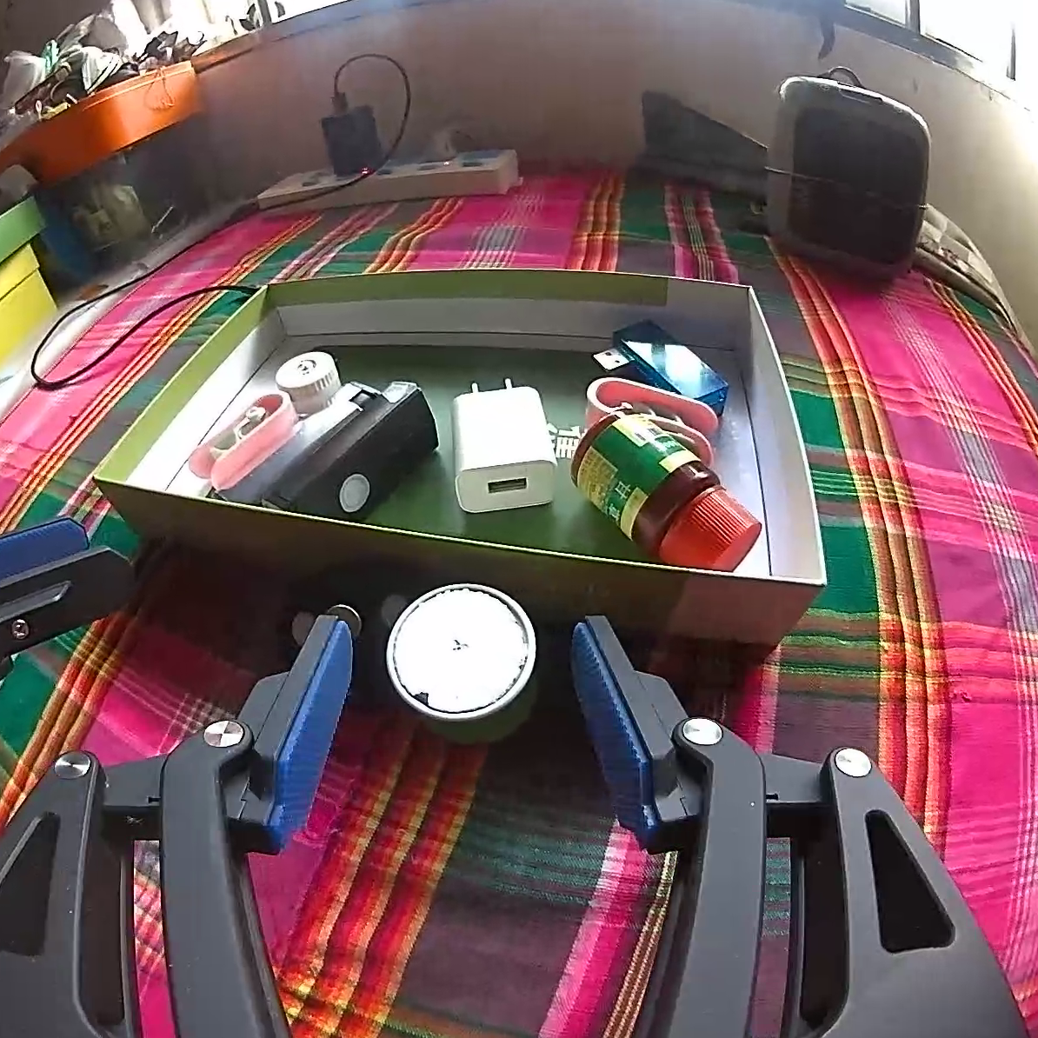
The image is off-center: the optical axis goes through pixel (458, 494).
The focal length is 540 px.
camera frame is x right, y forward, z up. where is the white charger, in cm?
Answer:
1.5, 16.7, 1.3
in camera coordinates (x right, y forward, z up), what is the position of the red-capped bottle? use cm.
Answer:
5.6, 14.0, 0.5
